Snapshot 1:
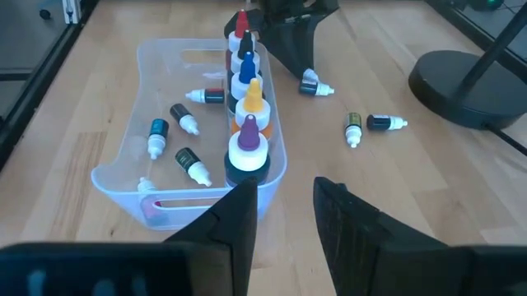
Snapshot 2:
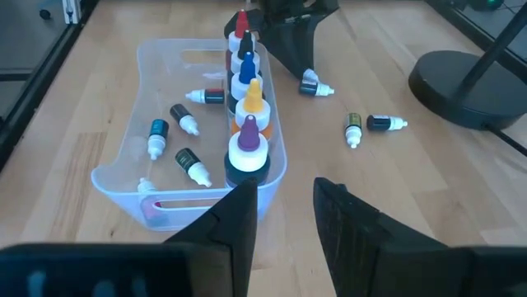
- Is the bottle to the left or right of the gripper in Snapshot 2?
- left
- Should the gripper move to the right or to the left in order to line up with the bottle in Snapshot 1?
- left
